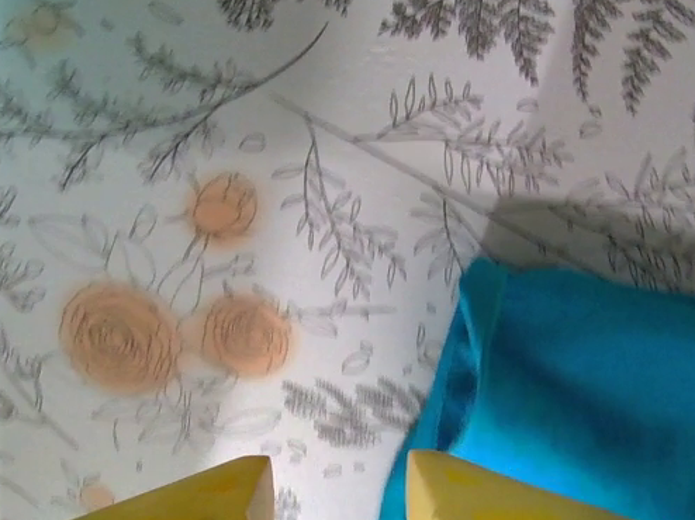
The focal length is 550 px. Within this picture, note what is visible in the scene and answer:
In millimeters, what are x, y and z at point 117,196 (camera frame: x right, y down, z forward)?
(-66, -18, 156)

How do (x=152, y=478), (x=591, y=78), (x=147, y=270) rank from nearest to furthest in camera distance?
(x=591, y=78) → (x=147, y=270) → (x=152, y=478)

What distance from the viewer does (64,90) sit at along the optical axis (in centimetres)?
14.8

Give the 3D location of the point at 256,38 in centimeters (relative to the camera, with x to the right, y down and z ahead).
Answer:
(-2.3, -5.6, 14.1)

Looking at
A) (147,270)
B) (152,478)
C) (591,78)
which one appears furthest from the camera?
(152,478)

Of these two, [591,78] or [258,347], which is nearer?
[591,78]

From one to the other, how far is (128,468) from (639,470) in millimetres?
158

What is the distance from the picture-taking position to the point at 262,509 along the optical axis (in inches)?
3.22

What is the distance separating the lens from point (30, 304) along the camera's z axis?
168mm

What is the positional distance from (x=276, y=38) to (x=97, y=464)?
0.497ft

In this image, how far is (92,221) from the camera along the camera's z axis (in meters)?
0.159

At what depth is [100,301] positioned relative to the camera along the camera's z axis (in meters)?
0.166

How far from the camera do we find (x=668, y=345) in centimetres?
13.7

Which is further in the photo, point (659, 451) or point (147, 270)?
point (147, 270)

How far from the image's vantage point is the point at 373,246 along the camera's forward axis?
154 millimetres

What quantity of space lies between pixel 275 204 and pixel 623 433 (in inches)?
4.30

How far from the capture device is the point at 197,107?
14.7cm

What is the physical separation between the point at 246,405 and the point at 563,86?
12.8 cm

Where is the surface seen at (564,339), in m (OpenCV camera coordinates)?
(0.055, 0.020, 0.139)

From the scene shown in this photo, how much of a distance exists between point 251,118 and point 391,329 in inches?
2.80

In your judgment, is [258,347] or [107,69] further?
[258,347]

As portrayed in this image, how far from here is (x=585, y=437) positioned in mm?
138

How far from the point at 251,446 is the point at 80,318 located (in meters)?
0.068
